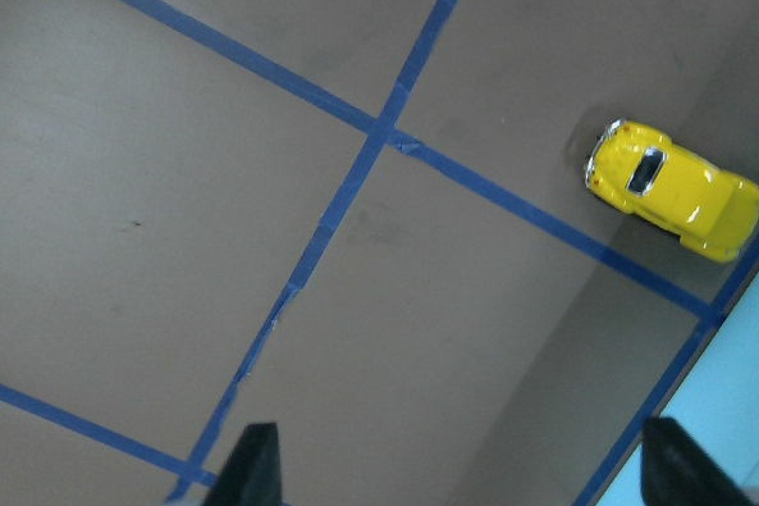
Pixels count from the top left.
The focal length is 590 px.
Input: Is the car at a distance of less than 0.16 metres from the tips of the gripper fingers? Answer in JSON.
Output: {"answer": false}
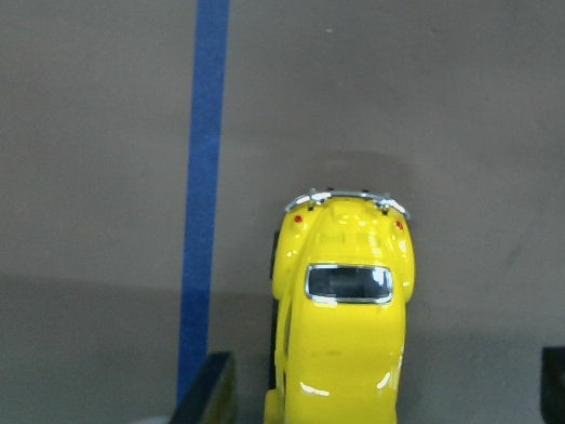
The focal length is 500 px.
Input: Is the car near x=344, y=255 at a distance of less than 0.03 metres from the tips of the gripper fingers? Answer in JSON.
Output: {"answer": false}
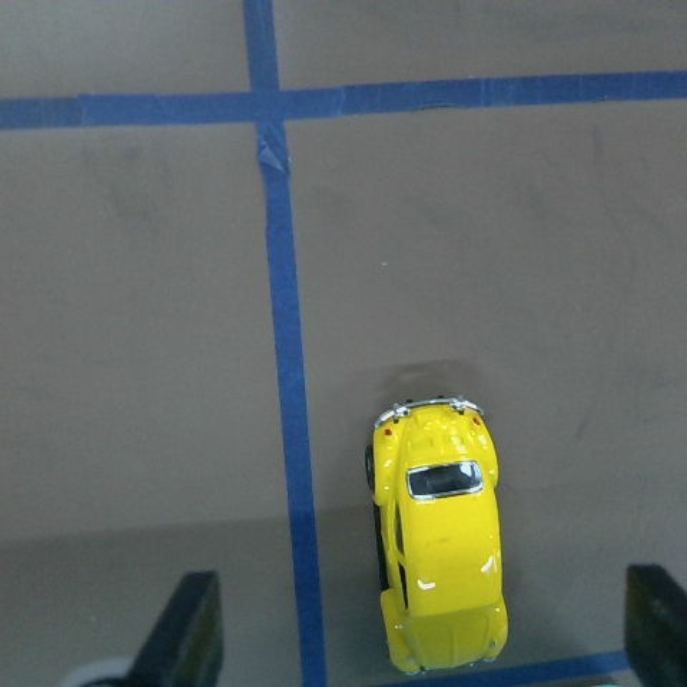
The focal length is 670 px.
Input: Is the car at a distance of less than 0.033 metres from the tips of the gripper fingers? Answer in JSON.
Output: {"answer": false}
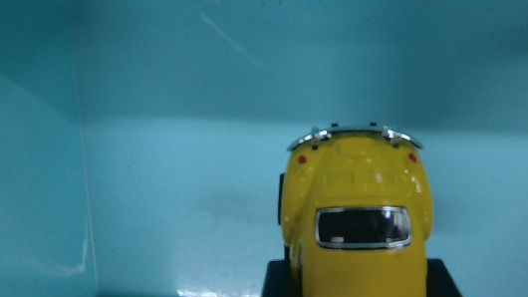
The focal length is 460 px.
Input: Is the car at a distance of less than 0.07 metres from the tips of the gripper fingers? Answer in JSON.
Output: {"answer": true}
